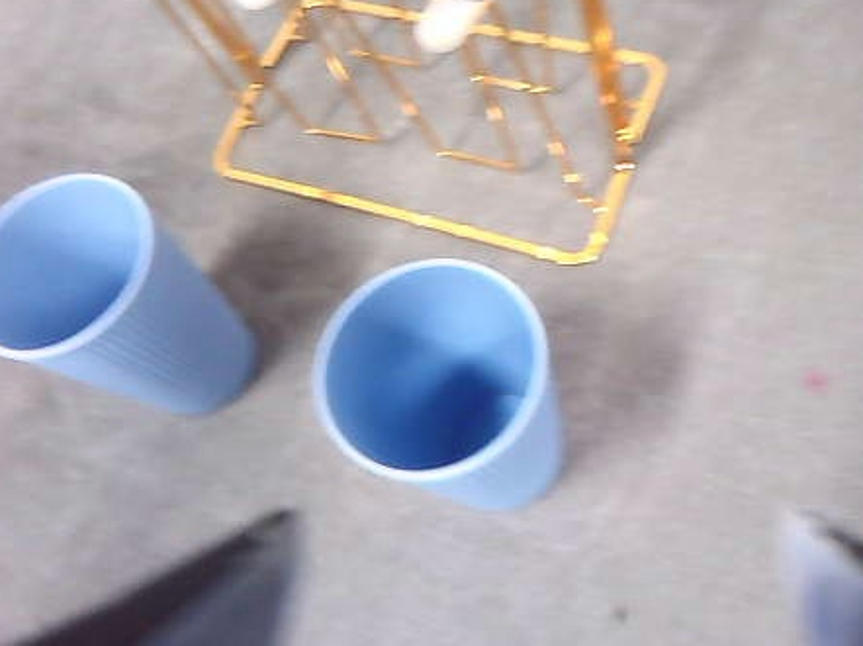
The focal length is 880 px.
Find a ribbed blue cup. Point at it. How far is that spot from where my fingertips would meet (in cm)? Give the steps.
Where the fingertips would meet: at (568, 573), depth ≈ 12.3 cm
Ribbed blue cup: at (79, 286), depth ≈ 40.9 cm
Ahead = object depth - fingertip depth = 40.9 - 12.3 = 28.6 cm
Right of the fingertips ≈ -22.3 cm
Down from the fingertips ≈ -6.4 cm
Distance = sqrt(ahead^2 + right^2 + down^2) = sqrt(28.6^2 + (-22.3)^2 + (-6.4)^2) = 36.8 cm
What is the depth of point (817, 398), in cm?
39.1
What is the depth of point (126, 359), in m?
0.36
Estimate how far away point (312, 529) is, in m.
0.41
